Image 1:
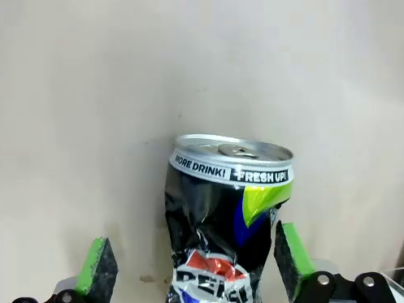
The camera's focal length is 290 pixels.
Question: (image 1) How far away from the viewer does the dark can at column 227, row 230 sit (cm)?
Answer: 11.1 centimetres

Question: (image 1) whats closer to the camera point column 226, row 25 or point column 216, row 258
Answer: Point column 216, row 258

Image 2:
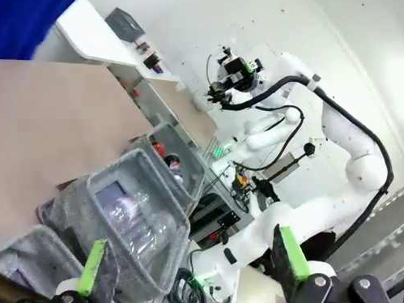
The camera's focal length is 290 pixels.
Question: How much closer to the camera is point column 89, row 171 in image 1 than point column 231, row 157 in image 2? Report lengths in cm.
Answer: 186.1 centimetres

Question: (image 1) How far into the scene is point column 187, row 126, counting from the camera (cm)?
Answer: 15.5 centimetres

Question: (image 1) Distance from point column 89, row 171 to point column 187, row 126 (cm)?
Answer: 6.2 centimetres

